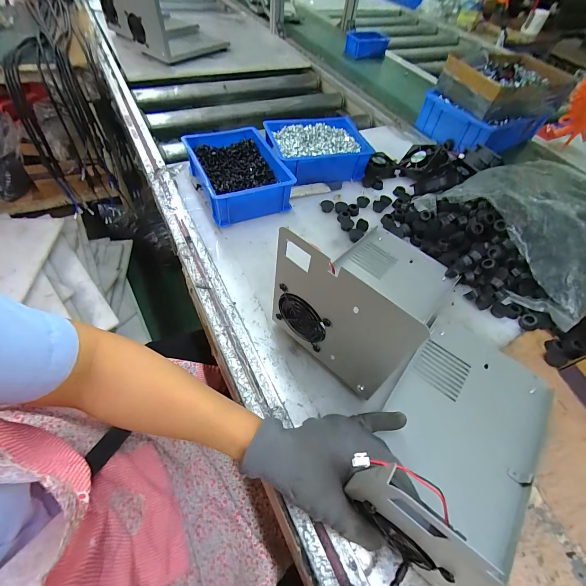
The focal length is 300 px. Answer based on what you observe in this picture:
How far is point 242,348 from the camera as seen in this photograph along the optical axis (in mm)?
381

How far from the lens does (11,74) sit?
2.589ft

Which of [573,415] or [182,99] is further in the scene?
[182,99]

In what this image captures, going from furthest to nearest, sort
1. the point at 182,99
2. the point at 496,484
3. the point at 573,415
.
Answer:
1. the point at 182,99
2. the point at 573,415
3. the point at 496,484

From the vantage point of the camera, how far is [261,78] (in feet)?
3.07

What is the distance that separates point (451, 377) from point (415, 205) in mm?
342

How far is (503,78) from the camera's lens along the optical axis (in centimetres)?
68.9

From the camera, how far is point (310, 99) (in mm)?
907

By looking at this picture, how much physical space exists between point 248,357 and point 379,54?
1.30 m

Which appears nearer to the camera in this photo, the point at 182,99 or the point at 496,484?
the point at 496,484

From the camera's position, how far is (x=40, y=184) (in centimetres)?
108.2

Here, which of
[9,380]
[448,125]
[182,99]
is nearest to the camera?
[9,380]

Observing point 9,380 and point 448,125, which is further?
point 448,125

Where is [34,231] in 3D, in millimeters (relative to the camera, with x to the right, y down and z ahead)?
(-825, -196, 949)

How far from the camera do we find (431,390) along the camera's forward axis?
0.36 meters

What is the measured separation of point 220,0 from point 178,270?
116.3cm

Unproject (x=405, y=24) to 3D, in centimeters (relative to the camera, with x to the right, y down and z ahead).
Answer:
(60.5, -144.4, 160.2)

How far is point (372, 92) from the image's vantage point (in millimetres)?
993

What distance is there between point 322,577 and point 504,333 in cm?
37.7

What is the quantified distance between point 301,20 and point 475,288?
1.49m

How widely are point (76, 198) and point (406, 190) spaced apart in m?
1.14

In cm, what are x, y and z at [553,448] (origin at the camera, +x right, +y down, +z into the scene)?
(29.6, 17.7, 33.8)

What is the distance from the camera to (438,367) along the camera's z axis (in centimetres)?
37.2
